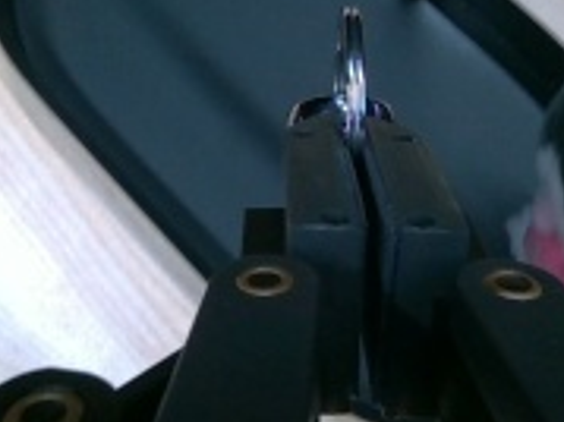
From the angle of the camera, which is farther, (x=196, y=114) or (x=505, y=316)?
(x=196, y=114)

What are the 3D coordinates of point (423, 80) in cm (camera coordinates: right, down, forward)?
(5.8, -5.3, 27.3)

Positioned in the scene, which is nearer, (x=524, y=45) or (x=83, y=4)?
(x=524, y=45)

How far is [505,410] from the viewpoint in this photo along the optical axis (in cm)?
6.2

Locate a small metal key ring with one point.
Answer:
(351,64)

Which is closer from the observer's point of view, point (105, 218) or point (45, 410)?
point (45, 410)

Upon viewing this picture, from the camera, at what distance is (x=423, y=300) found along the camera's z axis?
3.16 inches

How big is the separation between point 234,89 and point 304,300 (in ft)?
0.71

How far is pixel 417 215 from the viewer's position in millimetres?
80

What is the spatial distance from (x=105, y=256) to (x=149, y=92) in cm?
6.9

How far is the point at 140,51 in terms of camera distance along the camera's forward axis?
284 millimetres

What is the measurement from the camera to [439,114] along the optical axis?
27.2 centimetres

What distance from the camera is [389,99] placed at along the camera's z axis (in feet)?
0.90

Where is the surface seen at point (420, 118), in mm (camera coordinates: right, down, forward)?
(56, -38, 272)

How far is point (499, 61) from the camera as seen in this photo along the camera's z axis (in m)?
0.27

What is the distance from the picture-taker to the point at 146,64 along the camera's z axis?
11.14 inches

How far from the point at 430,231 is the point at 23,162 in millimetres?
243

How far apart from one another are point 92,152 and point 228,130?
2.15 inches
